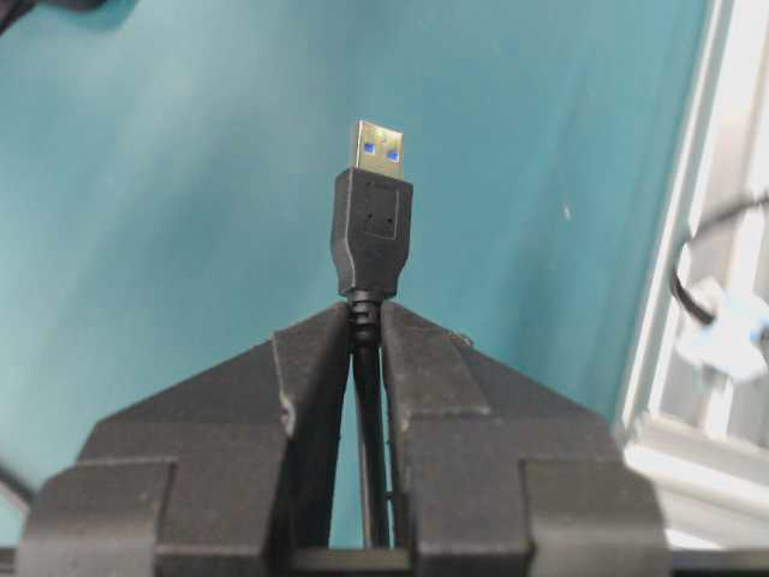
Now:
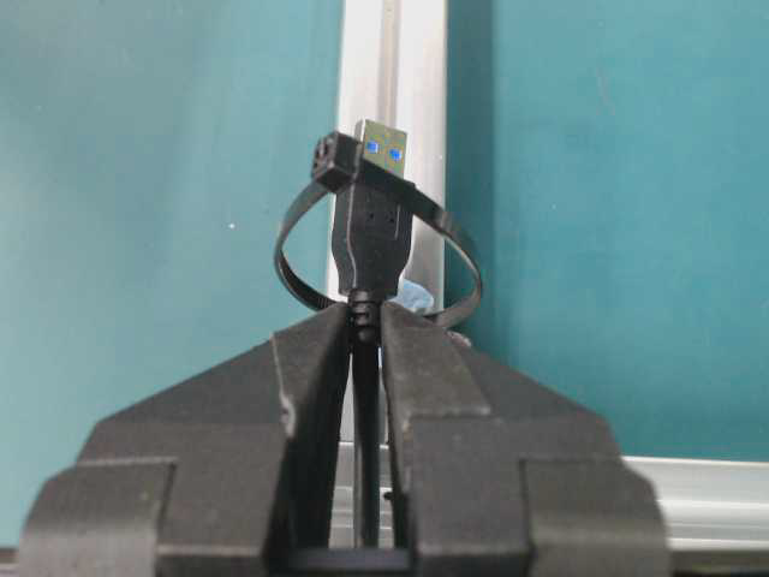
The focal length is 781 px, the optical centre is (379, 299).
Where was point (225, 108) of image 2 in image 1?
[578, 104]
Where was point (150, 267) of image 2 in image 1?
[492, 232]
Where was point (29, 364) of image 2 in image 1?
hidden
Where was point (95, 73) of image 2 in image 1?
[467, 50]
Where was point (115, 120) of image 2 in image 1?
[479, 95]
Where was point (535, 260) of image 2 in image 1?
out of view
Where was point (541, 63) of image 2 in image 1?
out of view
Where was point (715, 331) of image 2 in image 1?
out of view
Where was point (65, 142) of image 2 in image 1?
[433, 105]
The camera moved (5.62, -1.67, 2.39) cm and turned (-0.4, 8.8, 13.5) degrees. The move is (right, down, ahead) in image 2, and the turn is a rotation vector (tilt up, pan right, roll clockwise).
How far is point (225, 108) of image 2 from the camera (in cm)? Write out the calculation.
In image 1: (578, 104)
Lens distortion: small
Corrected for the turn = (578, 104) rotated by (0.4, -8.8, -13.5) degrees = (405, 76)
Shift in x = 405 - 225 = 180 px
Pixels from centre = 405 - 379 = 26 px
Depth = (focal length × move right - pixels from centre × move ahead) / shift = (781 × 5.62 - 26 × 2.39) / 180 = (4389.22 - 62.14) / 180 = 4327.08 / 180 = 24.0 cm
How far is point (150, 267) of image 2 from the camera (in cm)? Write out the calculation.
In image 1: (492, 232)
Lens distortion: small
Corrected for the turn = (492, 232) rotated by (0.4, -8.8, -13.5) degrees = (353, 217)
Shift in x = 353 - 150 = 203 px
Pixels from centre = 353 - 379 = -26 px
Depth = (focal length × move right - pixels from centre × move ahead) / shift = (781 × 5.62 - (-26) × 2.39) / 203 = (4389.22 - (-62.14)) / 203 = 4451.36 / 203 = 21.9 cm
